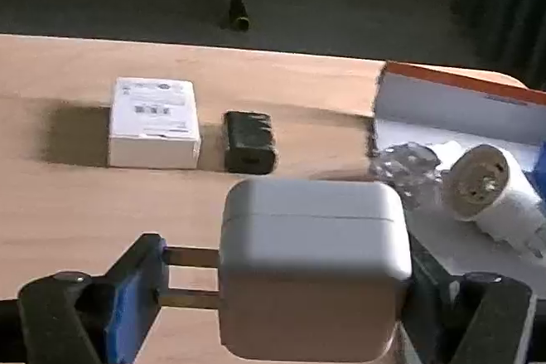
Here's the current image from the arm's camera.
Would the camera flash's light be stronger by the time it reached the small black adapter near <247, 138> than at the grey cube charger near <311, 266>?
No
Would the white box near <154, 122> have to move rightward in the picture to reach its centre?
Yes
